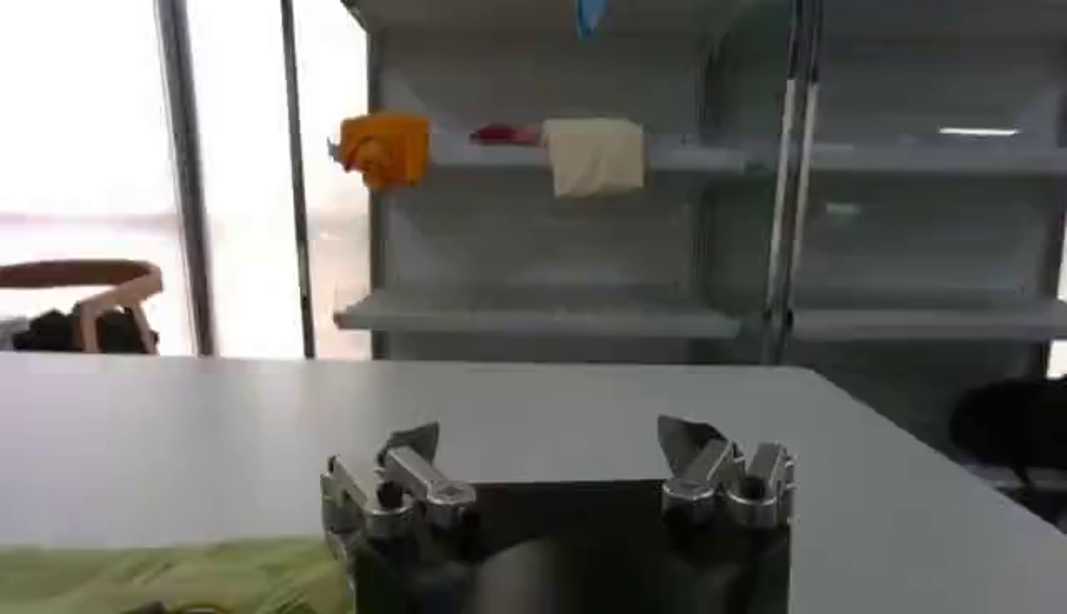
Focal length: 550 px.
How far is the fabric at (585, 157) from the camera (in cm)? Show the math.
Actual size ~ 19.0 cm
Opposite edges: (551, 157), (642, 157)
Apparent size = 642 - 551 = 91 px
Distance = focal length * actual size / apparent size = 550 * 19.0 / 91 = 114.8 cm
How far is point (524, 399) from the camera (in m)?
0.58
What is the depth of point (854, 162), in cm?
112.4
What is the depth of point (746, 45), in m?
1.21
